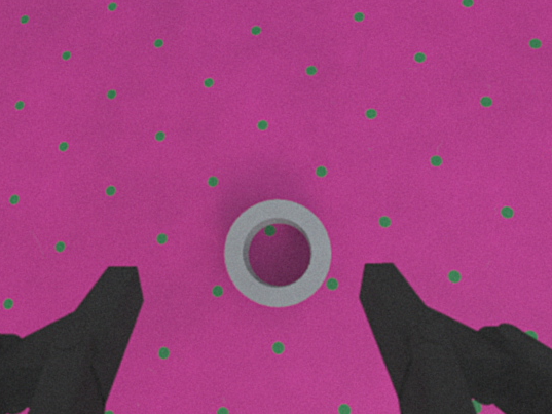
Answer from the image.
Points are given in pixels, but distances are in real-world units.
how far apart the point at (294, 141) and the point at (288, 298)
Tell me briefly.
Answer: Best guess: 8 cm.
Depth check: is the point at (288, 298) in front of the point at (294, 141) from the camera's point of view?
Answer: Yes
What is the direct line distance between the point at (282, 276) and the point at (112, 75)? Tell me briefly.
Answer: About 15 cm apart.
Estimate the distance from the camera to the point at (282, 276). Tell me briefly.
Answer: 18 cm, roughly.
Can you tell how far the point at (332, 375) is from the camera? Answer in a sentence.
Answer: The camera is 17 cm from the point at (332, 375).
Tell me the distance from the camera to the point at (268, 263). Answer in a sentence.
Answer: The camera is 19 cm from the point at (268, 263).
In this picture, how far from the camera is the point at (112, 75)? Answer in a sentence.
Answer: The depth is 21 cm.
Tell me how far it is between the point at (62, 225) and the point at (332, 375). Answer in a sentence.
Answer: It comes to 16 cm.
